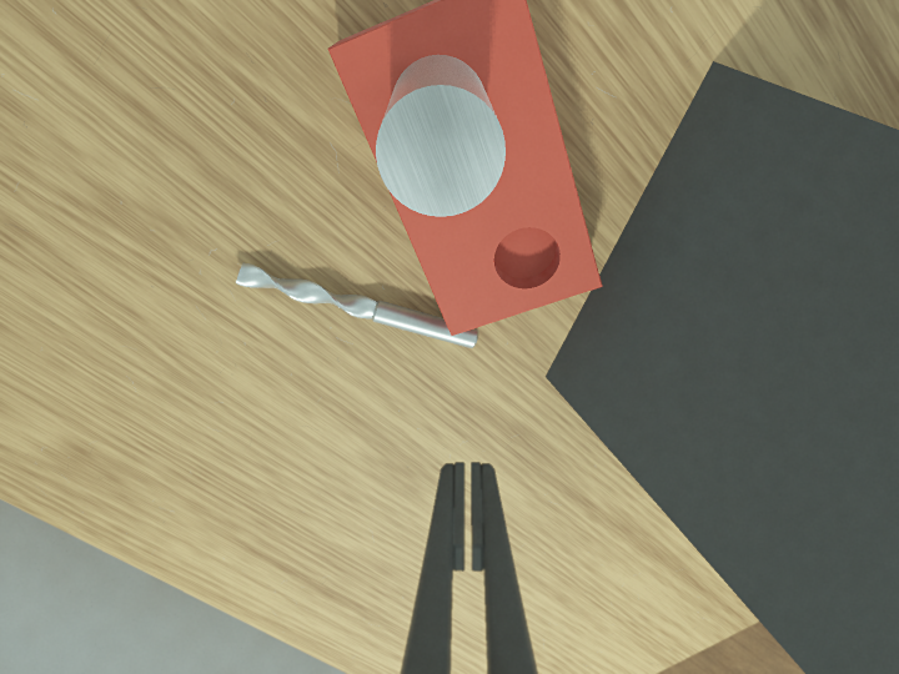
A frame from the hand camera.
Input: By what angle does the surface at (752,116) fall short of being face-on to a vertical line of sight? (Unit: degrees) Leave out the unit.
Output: 63
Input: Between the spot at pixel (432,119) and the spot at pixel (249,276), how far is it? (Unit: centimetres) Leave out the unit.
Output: 14.6
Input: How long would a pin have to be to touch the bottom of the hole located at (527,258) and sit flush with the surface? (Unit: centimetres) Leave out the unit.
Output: 1.0
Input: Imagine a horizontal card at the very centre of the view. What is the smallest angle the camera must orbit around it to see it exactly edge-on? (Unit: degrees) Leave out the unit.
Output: 59
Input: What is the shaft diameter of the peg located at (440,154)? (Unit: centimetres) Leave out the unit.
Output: 3.3
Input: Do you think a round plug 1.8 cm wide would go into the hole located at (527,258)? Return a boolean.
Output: True
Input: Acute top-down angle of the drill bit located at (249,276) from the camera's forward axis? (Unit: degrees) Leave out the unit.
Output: 69
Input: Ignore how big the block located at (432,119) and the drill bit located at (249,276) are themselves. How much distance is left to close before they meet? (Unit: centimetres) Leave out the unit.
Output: 0.5
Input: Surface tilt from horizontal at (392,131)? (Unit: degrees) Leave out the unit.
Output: 0
